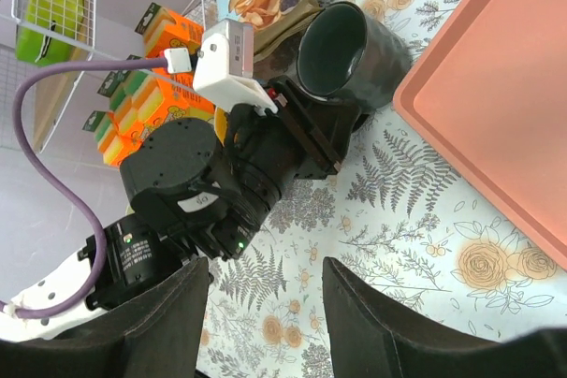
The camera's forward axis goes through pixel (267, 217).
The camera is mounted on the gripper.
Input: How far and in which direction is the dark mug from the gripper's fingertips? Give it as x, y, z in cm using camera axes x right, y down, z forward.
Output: [7.8, -19.4, 25.4]
